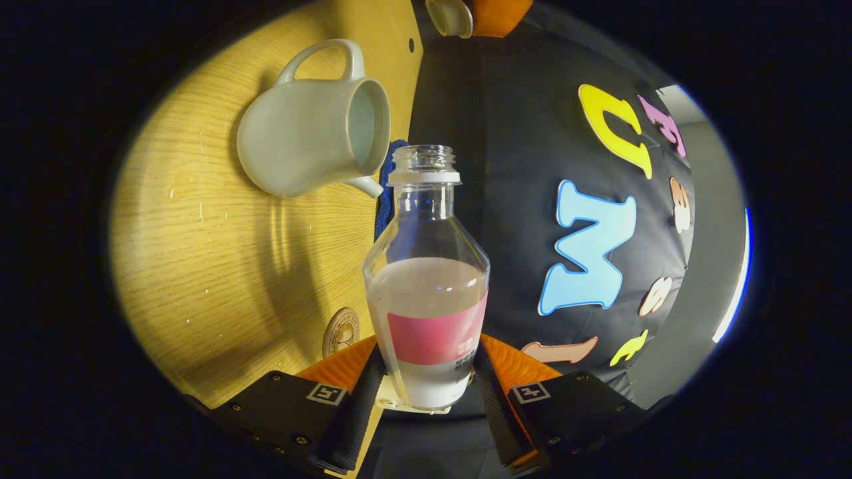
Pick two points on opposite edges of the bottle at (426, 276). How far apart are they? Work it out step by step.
Real span ≈ 5.1 cm
Edges: (363, 270), (487, 283)
Span in pixels = √((487 − 363)² + (283 − 270)²) = 125 px
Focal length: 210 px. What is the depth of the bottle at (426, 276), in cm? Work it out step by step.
Distance from the camera = focal length × real span / span in pixels = 210 × 5.1 / 125 = 8.6 cm
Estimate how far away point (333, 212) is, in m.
0.211
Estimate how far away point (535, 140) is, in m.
0.368
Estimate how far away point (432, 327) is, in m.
0.075
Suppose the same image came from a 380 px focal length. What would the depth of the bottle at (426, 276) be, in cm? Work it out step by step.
Distance from the camera = focal length × real span / span in pixels = 380 × 5.1 / 125 = 15.5 cm
